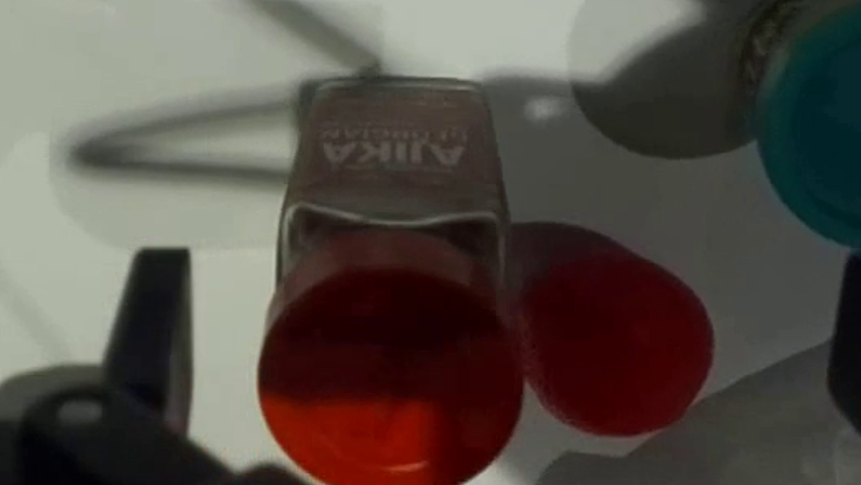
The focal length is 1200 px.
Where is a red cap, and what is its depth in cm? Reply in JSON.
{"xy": [391, 387], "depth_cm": 19.7}
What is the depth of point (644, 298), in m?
0.267
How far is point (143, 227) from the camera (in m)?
0.306
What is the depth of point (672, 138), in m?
0.285
